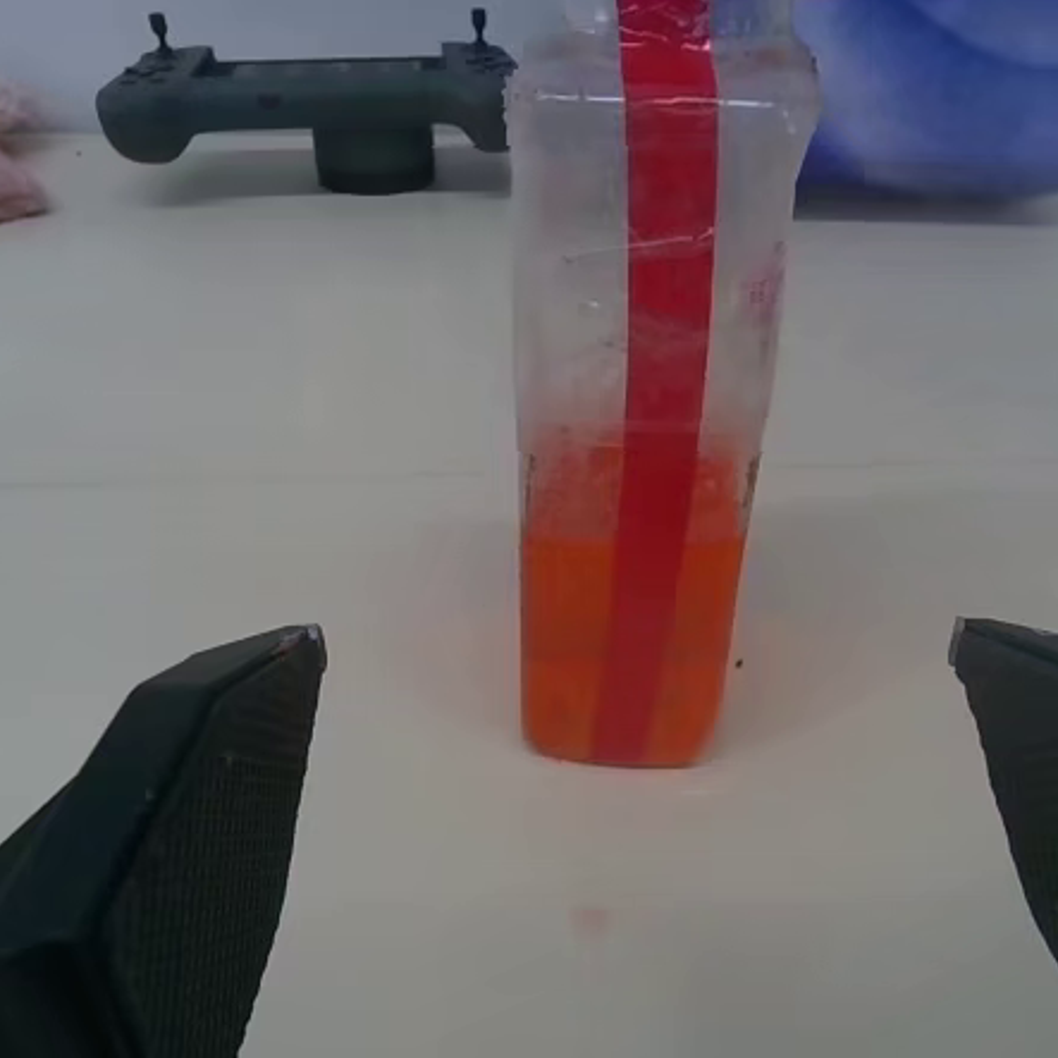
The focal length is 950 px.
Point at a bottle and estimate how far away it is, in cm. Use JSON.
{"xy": [665, 111], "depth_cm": 13.8}
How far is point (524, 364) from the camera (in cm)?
16.1
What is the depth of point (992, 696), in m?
0.097
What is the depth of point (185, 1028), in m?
0.067
